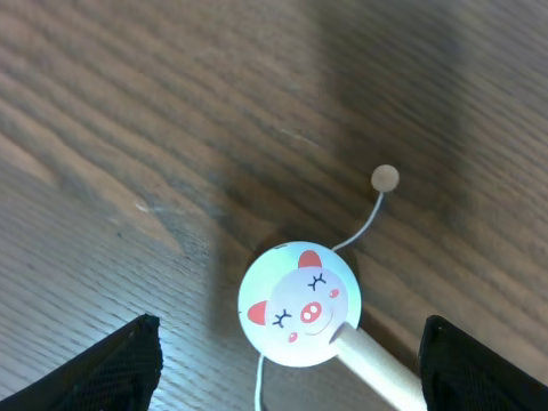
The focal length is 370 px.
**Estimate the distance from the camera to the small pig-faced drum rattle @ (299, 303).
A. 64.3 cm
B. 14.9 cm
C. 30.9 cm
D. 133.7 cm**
B

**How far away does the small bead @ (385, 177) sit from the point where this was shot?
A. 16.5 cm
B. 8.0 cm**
A

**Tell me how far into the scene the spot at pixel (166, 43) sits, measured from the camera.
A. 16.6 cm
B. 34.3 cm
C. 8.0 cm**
A

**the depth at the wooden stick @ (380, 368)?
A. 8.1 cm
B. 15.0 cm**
B

